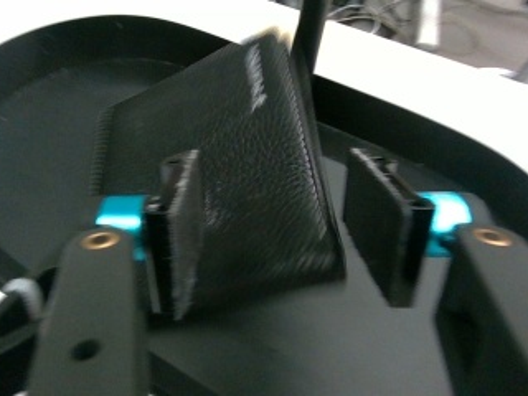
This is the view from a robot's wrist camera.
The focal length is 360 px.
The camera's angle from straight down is 35°.
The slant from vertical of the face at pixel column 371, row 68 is 90°.
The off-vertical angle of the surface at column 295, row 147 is 66°.
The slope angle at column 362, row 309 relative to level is 3°.
